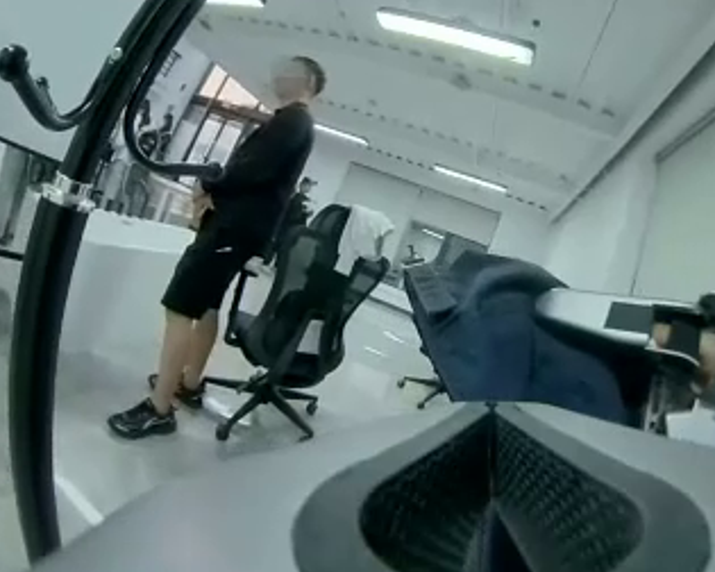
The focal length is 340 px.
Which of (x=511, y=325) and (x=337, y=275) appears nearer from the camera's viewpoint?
(x=511, y=325)

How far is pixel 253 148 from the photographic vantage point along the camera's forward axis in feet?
4.84

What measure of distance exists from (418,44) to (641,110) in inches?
83.75

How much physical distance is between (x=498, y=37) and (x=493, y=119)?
1747 millimetres

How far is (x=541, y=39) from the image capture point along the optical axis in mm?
1892

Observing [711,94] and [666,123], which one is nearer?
[711,94]

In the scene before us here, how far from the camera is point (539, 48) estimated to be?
199.0 centimetres

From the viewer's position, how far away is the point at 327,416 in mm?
2162

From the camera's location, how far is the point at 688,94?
4.286ft

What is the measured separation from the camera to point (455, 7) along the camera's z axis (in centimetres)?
205.4

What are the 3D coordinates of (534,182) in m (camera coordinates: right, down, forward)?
(2.212, -1.318, 3.846)

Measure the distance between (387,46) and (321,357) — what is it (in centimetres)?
306.3

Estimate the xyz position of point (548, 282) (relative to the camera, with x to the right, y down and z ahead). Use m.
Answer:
(0.131, 0.001, 0.216)

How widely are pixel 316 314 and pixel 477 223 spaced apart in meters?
3.59

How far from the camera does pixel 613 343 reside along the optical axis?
168 mm

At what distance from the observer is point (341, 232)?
1.51 meters

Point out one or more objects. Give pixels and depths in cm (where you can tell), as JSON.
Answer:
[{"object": "cloth", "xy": [491, 330], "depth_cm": 19.8}, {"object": "stand", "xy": [51, 330]}]
